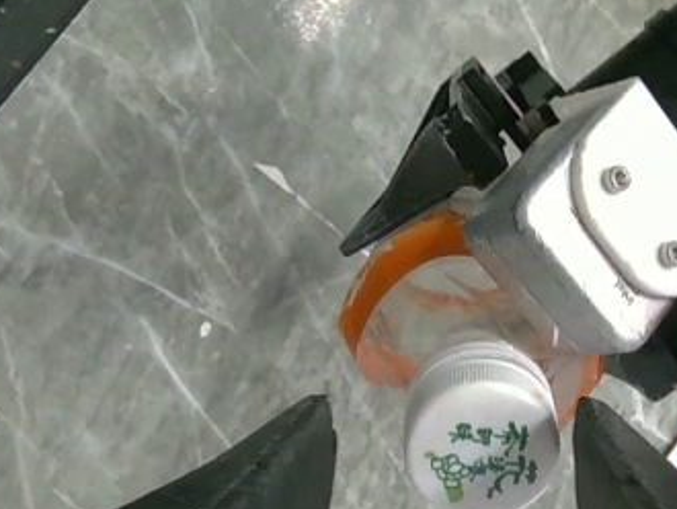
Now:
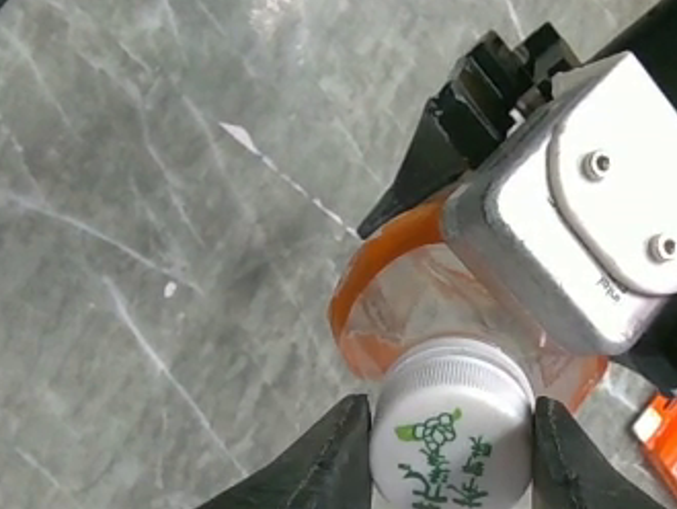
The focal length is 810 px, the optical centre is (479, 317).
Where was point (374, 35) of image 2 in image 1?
[406, 74]
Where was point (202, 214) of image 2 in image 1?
[236, 254]
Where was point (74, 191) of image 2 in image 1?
[112, 234]
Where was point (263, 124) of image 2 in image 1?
[297, 163]
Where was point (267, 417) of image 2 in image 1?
hidden
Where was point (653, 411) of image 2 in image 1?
out of view
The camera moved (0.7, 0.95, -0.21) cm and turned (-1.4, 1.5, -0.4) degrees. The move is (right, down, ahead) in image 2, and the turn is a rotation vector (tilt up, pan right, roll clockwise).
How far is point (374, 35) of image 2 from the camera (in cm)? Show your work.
In image 1: (406, 74)
Lens distortion: small
With the camera's turn undone = (406, 74) rotated by (1.4, -1.5, 0.4) degrees = (386, 51)
Disparity in y = 51 - 35 = 16 px
Pixels from centre = 51 - 317 = -266 px
Depth = (focal length * move down - pixels from centre * move ahead) / disparity = (810 * 0.95 - (-266) * (-0.21)) / 16 = (769.5 - 55.86) / 16 = 713.64 / 16 = 44.6 cm
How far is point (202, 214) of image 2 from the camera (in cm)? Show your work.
In image 1: (236, 254)
Lens distortion: small
With the camera's turn undone = (236, 254) rotated by (1.4, -1.5, 0.4) degrees = (213, 232)
Disparity in y = 232 - 214 = 18 px
Pixels from centre = 232 - 317 = -85 px
Depth = (focal length * move down - pixels from centre * move ahead) / disparity = (810 * 0.95 - (-85) * (-0.21)) / 18 = (769.5 - 17.85) / 18 = 751.65 / 18 = 41.8 cm
